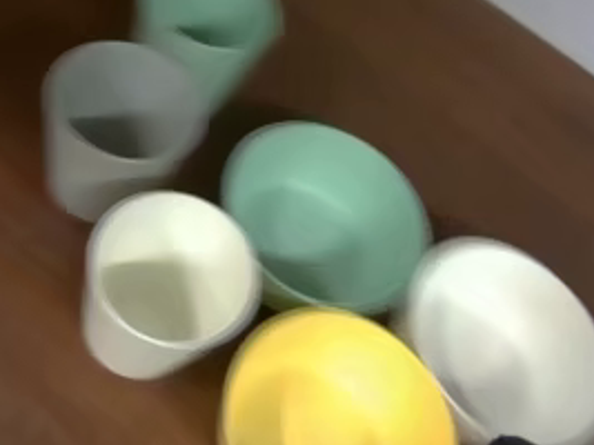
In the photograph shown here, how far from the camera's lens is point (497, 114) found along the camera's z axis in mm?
595

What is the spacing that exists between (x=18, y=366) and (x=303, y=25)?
0.34 meters

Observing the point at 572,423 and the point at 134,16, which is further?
the point at 134,16

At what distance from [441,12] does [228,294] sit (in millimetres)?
385

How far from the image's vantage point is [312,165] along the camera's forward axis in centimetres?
46.7

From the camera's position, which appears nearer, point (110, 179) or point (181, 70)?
point (110, 179)

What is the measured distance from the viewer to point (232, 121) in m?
0.49

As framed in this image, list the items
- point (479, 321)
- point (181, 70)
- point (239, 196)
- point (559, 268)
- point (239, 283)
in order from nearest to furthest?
point (239, 283) → point (181, 70) → point (239, 196) → point (479, 321) → point (559, 268)

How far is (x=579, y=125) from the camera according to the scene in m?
0.62

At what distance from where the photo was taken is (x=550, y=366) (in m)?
0.47

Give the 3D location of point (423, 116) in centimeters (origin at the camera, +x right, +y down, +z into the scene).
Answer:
(8.9, -7.8, 56.4)

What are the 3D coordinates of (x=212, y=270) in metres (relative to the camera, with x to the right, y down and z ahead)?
(-0.043, 0.024, 0.356)

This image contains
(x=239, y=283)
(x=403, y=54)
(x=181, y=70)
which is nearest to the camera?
(x=239, y=283)

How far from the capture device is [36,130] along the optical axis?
422 mm

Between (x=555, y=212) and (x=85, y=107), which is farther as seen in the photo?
(x=555, y=212)

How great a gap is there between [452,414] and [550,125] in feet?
0.98

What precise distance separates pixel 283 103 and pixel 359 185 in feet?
0.29

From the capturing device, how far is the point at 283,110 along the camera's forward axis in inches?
20.13

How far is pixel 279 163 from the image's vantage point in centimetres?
45.5

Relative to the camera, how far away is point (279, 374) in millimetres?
406

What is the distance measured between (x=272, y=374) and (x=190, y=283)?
0.233ft

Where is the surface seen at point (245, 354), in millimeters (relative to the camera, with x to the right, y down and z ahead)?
(-26, 65, 356)

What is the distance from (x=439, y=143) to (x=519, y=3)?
0.18 meters
